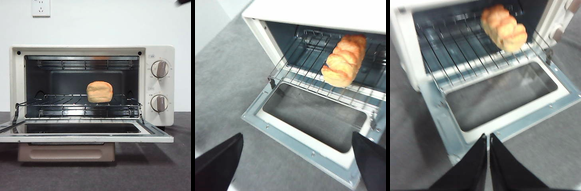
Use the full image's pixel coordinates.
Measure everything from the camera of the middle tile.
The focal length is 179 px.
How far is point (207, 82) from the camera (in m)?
0.623
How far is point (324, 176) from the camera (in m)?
0.332
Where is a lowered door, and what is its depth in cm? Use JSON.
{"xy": [286, 131], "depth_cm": 36.7}
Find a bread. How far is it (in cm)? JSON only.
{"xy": [345, 59], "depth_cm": 30.7}
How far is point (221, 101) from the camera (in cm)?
54.4
